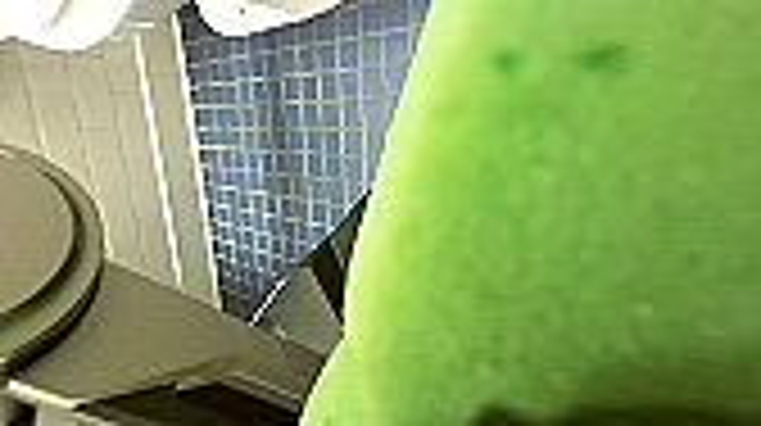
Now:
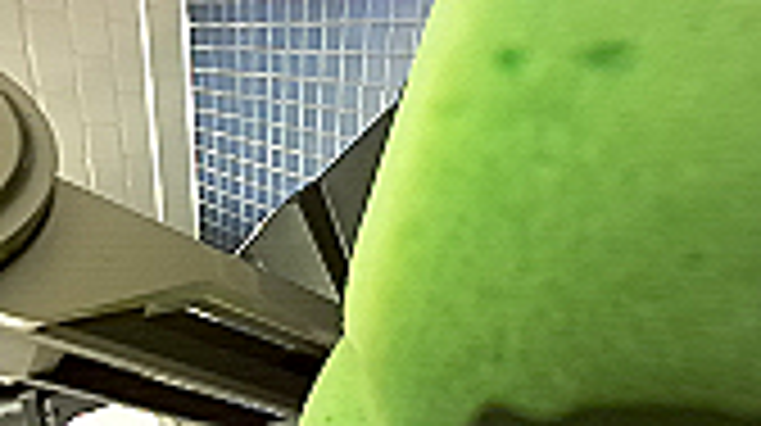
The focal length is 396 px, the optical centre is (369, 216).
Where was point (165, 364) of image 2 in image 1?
out of view
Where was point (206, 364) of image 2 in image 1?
out of view
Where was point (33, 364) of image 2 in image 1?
out of view
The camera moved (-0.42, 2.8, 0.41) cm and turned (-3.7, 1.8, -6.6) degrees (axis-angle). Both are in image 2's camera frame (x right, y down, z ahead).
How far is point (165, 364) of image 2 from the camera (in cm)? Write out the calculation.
Match in image 1: out of view, so can't triangulate
Depth: about 20.9 cm
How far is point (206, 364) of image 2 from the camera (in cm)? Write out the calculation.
Match in image 1: out of view, so can't triangulate
Depth: about 22.2 cm
